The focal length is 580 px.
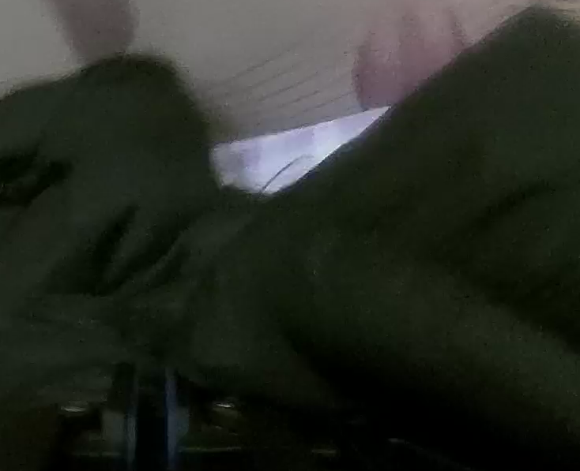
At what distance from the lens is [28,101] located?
0.847 ft

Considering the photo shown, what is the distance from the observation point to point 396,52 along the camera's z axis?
0.243 metres

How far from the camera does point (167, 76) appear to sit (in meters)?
0.250

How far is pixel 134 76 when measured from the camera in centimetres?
24.6

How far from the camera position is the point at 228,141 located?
0.283 metres

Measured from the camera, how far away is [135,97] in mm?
238

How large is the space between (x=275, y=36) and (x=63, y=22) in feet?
0.325

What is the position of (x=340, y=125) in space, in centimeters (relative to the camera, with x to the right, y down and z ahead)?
(2.4, -5.0, 26.7)

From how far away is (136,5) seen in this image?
0.767 feet

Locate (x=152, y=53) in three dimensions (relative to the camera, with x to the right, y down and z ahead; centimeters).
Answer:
(-5.8, -8.1, 24.9)

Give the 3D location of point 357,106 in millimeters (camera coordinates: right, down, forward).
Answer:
(32, -57, 263)

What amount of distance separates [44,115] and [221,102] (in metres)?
0.081

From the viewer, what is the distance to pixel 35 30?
0.827 feet

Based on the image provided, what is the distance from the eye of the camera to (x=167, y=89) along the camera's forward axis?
0.246m
